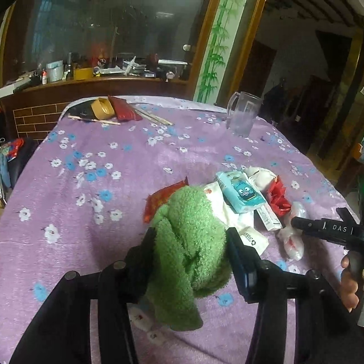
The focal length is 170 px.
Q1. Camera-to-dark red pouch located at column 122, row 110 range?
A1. 481 millimetres

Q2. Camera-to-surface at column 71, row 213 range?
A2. 214 millimetres

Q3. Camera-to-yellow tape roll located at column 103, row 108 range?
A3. 440 millimetres

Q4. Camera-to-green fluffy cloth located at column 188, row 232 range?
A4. 99 millimetres

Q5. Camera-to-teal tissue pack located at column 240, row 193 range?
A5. 239 millimetres

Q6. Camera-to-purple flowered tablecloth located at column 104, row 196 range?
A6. 254 millimetres

